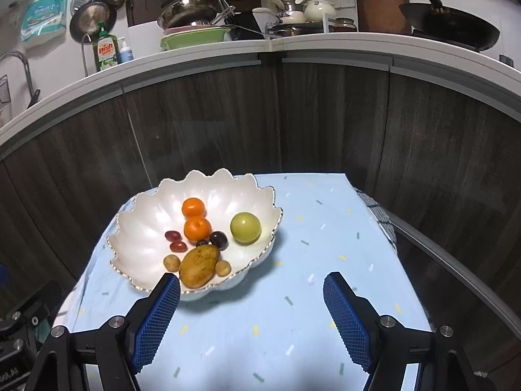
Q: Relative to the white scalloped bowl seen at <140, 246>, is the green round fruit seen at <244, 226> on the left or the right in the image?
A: Right.
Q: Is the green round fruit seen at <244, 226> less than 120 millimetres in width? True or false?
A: True.
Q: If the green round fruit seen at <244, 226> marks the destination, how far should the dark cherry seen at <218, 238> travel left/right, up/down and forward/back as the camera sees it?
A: 42 millimetres to the right / 19 millimetres up / 8 millimetres back.
